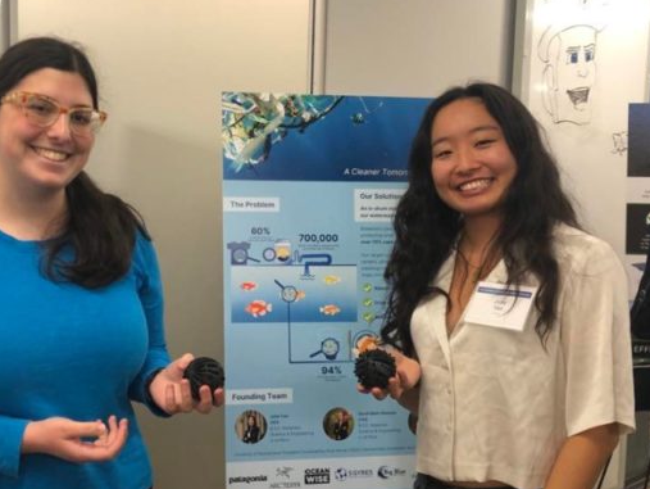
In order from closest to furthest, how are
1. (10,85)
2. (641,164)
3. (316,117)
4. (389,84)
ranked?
(10,85) → (316,117) → (389,84) → (641,164)

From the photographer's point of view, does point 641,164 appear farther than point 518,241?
Yes

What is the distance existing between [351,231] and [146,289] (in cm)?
62

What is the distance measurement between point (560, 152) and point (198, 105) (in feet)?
5.67

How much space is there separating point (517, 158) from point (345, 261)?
0.60m

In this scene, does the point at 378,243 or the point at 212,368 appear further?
the point at 378,243

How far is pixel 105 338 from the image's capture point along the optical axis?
3.85 feet

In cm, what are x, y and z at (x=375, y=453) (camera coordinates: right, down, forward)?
(13, 55, 183)

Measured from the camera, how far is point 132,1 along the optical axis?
1782 millimetres

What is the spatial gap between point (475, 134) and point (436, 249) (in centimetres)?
26

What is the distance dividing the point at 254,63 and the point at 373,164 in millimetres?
487

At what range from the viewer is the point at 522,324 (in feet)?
3.92

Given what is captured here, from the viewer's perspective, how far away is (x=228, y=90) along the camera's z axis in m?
1.98

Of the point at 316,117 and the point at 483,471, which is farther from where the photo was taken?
the point at 316,117

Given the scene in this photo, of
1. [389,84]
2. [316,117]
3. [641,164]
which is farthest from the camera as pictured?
[641,164]

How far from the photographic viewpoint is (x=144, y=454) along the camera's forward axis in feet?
4.34

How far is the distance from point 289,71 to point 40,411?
1307mm

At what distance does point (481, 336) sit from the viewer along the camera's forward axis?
1253 millimetres

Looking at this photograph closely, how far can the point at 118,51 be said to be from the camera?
1774 mm

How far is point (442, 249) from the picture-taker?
1.47 meters

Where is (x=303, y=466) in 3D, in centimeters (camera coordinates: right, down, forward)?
(-6, 57, 177)

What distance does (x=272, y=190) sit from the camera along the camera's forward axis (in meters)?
1.75

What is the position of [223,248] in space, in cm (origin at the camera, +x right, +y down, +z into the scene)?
(-25, 1, 173)
